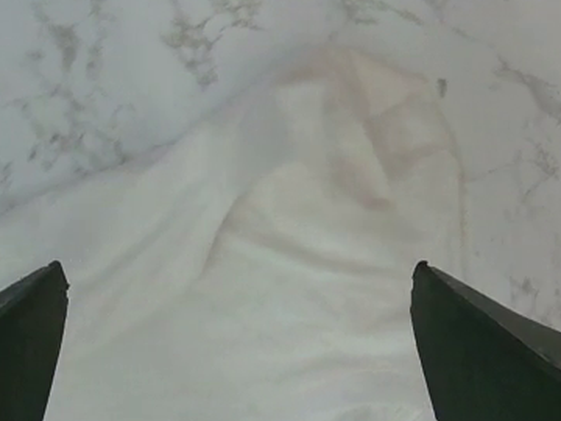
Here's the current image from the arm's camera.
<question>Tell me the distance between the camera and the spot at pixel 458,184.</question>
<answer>0.380 m</answer>
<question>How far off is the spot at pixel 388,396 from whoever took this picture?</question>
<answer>0.361 m</answer>
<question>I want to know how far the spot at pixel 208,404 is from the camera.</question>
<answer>0.356 m</answer>
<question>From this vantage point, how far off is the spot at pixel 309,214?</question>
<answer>0.374 m</answer>
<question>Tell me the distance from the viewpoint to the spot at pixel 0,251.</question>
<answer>0.362 m</answer>
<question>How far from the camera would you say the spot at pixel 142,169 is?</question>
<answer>0.373 m</answer>
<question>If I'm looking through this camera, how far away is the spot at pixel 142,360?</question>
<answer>0.357 m</answer>
